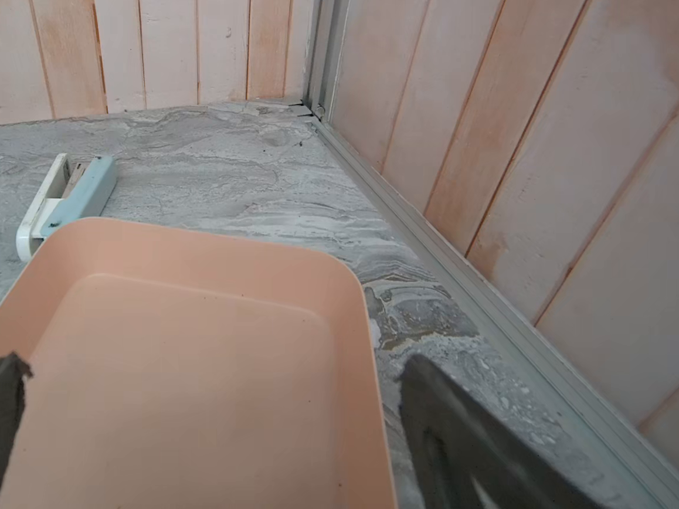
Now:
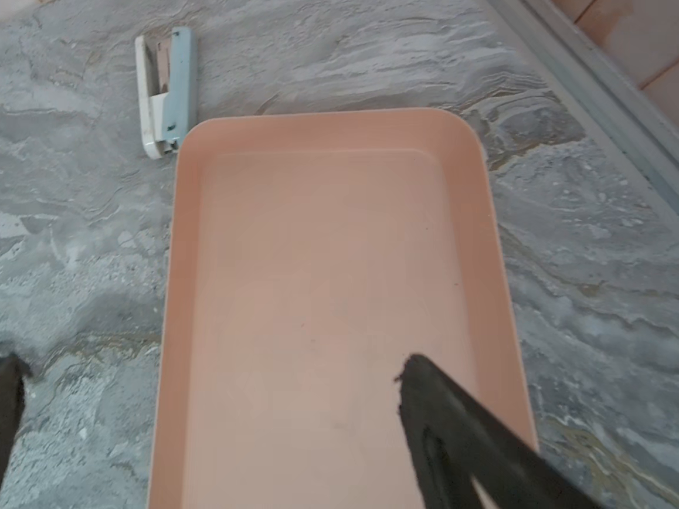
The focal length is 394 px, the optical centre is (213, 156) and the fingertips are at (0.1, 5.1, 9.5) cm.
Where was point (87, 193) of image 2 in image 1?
out of view
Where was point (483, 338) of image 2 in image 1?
out of view
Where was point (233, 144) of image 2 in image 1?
[111, 252]
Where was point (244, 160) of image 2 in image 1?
[120, 281]
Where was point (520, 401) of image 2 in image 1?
out of view
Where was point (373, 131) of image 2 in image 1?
[260, 270]
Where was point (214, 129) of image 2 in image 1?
[94, 227]
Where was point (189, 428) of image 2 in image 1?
out of view
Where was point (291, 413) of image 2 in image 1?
out of view
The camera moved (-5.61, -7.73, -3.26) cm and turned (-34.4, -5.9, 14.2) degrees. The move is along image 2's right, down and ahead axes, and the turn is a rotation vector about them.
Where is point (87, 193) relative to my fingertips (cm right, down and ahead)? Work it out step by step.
Same point in image 1: out of view, so can't triangulate
Depth by eye ≈ 32.9 cm
Right of the camera ≈ -10.5 cm
Down from the camera ≈ 2.9 cm
From the fingertips = (right, down, depth) - fingertips = (-10.5, 2.9, 32.9) - (0.1, 5.1, 9.5) = (-10.6, -2.2, 23.4) cm
Between the fingers? no
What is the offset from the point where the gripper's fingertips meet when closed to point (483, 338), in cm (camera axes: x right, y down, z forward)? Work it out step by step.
Same point in image 1: out of view, so can't triangulate
Depth by eye ≈ 22.0 cm
Right of the camera ≈ 15.2 cm
Down from the camera ≈ 9.5 cm
From the fingertips = (right, down, depth) - fingertips = (15.2, 9.5, 22.0) - (0.1, 5.1, 9.5) = (15.1, 4.4, 12.5) cm
Between the fingers? no
